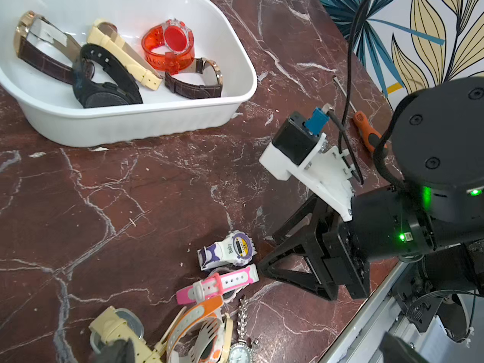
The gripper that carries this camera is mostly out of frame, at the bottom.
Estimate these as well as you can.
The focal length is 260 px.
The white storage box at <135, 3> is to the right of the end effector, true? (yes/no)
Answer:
No.
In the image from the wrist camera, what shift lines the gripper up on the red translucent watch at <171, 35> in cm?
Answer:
left: 11.0, up: 11.9
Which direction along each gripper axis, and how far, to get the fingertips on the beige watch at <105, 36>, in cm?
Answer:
left: 15.9, up: 11.2, forward: 25.3
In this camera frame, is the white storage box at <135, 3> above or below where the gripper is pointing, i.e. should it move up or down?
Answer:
up
